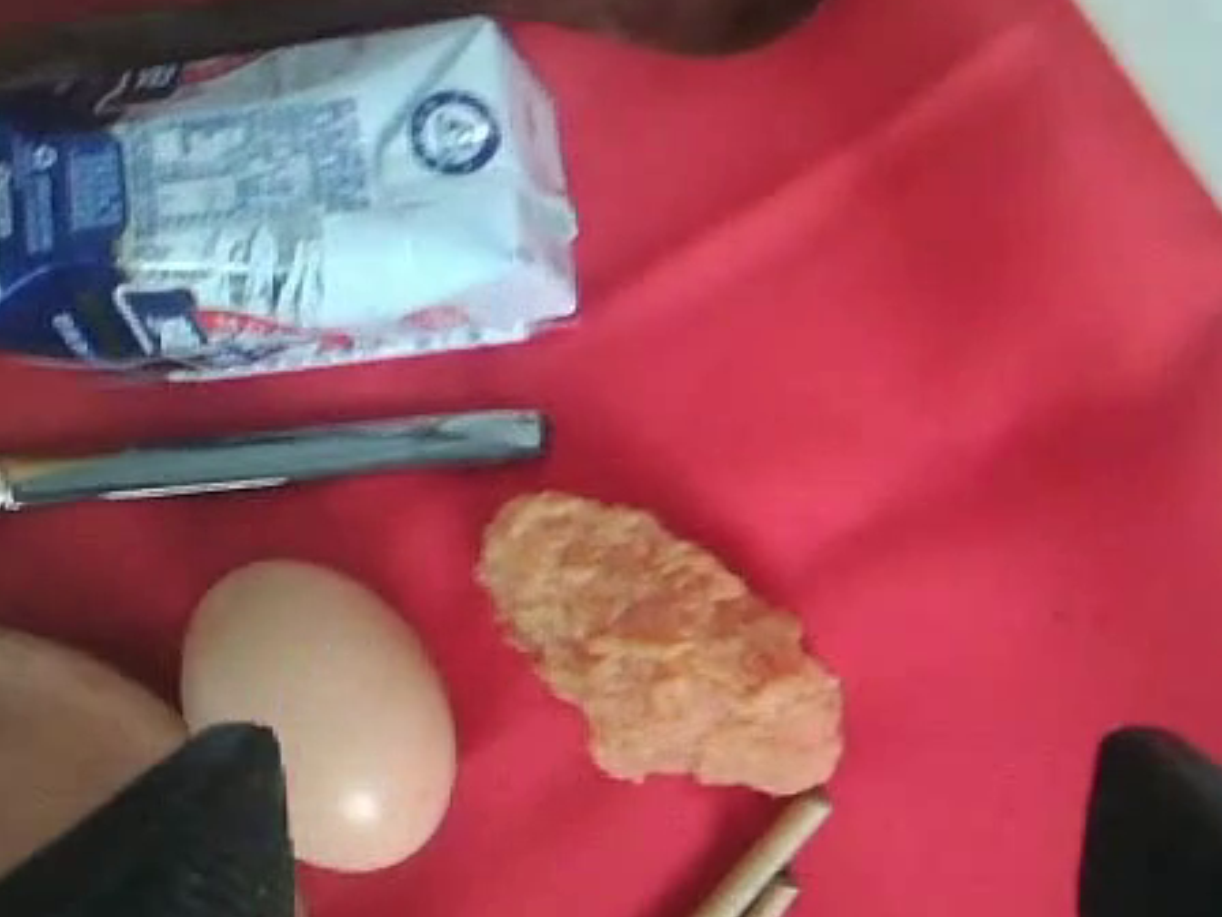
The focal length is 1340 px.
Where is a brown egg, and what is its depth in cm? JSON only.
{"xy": [295, 650], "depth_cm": 22.8}
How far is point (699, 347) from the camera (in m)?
0.250
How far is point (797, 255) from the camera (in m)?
0.247
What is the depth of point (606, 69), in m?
0.253
